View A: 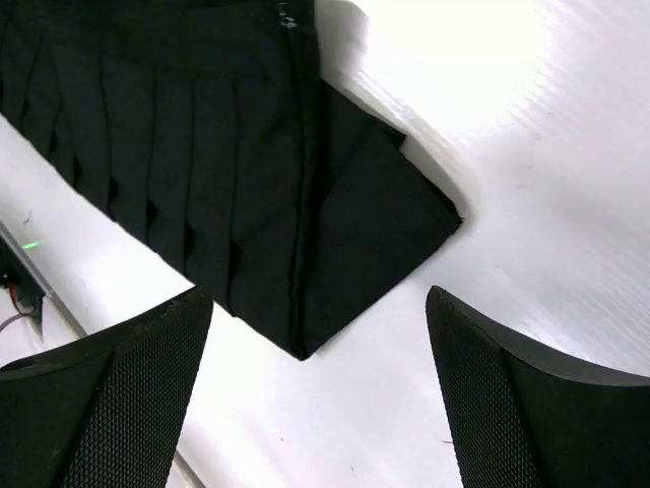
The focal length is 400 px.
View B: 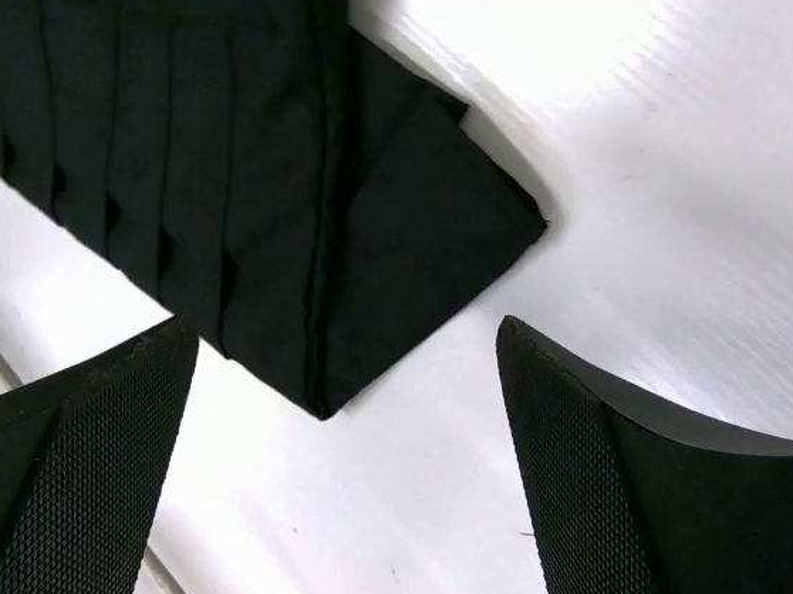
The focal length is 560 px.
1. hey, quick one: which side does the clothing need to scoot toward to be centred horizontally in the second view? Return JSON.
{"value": "right"}
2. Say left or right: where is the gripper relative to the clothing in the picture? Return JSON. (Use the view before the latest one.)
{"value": "right"}
